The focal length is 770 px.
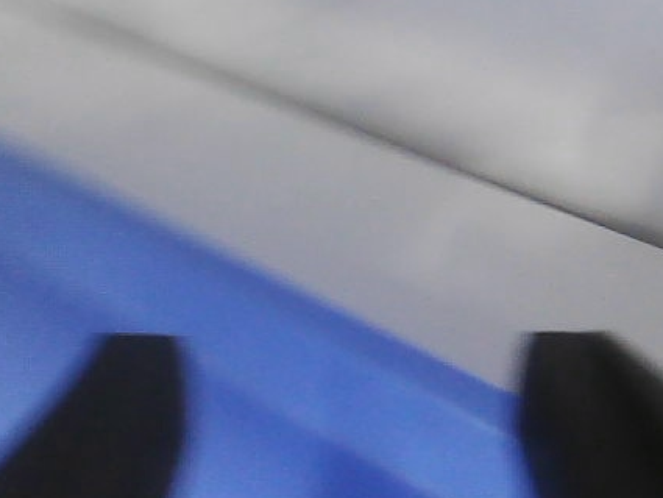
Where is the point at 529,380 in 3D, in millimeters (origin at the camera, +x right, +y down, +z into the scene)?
(26, 17, 103)

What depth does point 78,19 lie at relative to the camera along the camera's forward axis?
17.10 inches

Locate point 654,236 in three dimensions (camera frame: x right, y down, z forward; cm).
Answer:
(14.0, -0.5, 33.2)

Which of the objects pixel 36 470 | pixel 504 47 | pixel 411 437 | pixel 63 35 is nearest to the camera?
pixel 36 470

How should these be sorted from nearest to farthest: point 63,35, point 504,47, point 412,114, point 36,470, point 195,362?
point 36,470, point 195,362, point 504,47, point 412,114, point 63,35

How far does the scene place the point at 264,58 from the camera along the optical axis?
1.257ft

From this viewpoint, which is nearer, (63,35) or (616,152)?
(616,152)

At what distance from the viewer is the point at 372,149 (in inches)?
15.13

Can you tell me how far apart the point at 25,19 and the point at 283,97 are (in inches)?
7.07

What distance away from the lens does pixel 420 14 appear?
325mm

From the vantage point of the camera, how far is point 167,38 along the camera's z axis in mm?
409

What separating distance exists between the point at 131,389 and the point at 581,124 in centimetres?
26.8

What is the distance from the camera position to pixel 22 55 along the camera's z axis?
46.3 cm

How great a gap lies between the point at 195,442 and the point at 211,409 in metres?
0.013

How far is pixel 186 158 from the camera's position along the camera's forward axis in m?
0.384

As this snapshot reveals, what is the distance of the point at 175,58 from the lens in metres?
0.414

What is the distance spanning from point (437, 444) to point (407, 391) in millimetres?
17

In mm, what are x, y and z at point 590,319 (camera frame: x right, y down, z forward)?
(102, 27, 304)

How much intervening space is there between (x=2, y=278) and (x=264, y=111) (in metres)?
0.159

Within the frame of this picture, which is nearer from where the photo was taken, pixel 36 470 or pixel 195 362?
pixel 36 470

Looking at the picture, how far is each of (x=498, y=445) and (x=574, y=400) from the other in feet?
0.450

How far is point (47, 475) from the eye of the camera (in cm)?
7.8

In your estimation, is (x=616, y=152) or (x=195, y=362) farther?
(x=616, y=152)
